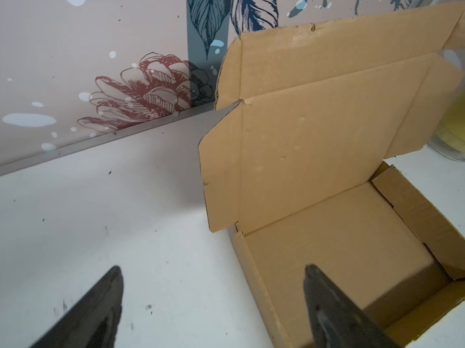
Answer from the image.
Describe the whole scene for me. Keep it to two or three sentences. An open, empty brown cardboard box with its lid raised sits on a white surface with some small dark marks on it. Behind it is a pale pinkish wall or panel with a floral and leaf pattern, and a rounded yellowish object is partly visible at the right edge. Two dark, blurry gripper fingers show at the bottom of the view.
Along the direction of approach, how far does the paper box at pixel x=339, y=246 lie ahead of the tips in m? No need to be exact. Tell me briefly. Roughly 0.16 metres.
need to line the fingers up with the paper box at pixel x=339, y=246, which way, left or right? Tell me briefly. From what I can see, right.
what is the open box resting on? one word Table
